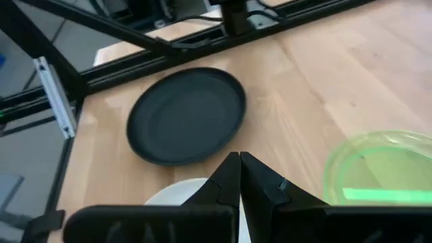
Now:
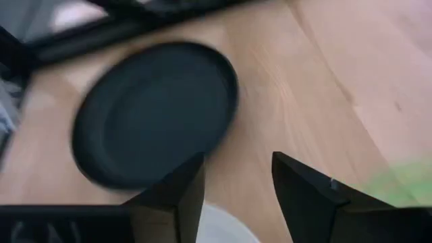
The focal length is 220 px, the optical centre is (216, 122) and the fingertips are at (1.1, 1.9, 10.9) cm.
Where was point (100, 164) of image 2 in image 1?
[147, 149]
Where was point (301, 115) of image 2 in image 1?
[289, 113]
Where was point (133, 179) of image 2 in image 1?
[172, 158]
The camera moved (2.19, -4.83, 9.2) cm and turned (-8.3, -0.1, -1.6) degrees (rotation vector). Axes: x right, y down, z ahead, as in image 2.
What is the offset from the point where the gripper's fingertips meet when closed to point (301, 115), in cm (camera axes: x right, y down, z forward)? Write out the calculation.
Same point in image 1: (289, 113)
Lens distortion: small
With the camera's turn undone = (289, 113) rotated by (8.3, 0.1, 1.6) degrees = (291, 83)
Disparity in y = 83 - 115 = -32 px
Pixels from centre = 83 - 122 = -39 px
Depth = (focal length * move down - pixels from centre * move ahead) / disparity = (220 * (-4.83) - (-39) * 9.2) / (-32) = (-1062.6 - (-358.8)) / (-32) = -703.8 / (-32) = 22.0 cm
Right of the camera = (x - centre x) * depth / focal length = (301 - 216) * 22.0 / 220 = 8.5 cm
Down from the camera = (y - centre y) * depth / focal length = (115 - 122) * 22.0 / 220 = -0.7 cm
From the fingertips = (right, down, depth) - fingertips = (8.5, -0.7, 22.0) - (1.1, 1.9, 10.9) = (7.4, -2.6, 11.1) cm
Would closing now pinch that exact spot? no
